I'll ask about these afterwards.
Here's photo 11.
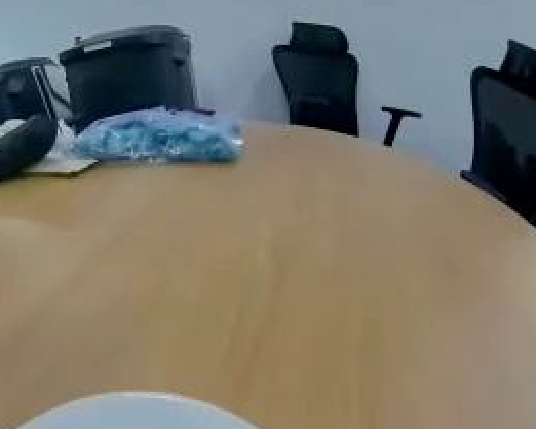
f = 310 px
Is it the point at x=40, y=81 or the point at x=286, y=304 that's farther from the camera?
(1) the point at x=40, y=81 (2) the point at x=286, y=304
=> 1
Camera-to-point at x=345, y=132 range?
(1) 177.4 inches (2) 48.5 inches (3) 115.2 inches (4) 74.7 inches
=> 4
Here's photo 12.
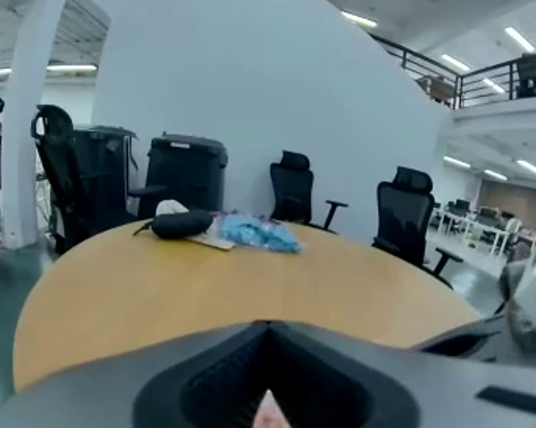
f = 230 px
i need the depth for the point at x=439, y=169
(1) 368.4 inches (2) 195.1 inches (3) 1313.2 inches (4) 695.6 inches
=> 2
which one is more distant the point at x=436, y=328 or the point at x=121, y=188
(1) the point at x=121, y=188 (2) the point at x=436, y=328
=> 1
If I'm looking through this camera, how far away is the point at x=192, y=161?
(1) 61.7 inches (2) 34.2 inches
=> 1
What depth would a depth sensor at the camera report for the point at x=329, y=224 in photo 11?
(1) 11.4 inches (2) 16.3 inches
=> 1
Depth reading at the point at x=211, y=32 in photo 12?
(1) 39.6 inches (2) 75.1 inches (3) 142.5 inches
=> 2
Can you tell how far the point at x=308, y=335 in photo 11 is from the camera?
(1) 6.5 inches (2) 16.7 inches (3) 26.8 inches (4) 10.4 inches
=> 1
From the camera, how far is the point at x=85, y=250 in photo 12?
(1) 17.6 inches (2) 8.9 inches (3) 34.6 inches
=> 1
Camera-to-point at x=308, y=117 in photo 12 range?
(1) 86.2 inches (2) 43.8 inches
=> 1
